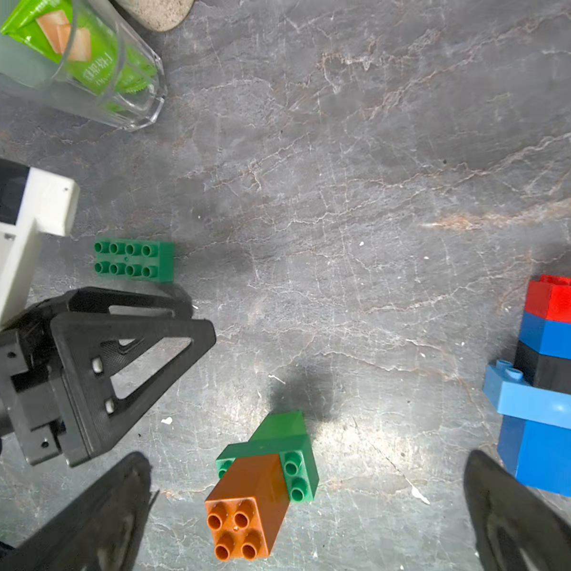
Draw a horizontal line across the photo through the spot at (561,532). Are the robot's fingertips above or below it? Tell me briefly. The robot's fingertips appear above the spot at (561,532) in the photo.
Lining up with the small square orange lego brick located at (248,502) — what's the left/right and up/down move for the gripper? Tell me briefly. Jog 0.032 m to the left and 0.085 m down.
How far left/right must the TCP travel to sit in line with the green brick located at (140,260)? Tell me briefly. Probably 0.141 m to the left.
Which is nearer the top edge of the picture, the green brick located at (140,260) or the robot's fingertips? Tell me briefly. The green brick located at (140,260) is closer to the top edge than the robot's fingertips.
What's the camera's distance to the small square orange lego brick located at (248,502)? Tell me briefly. Roughly 0.170 m.
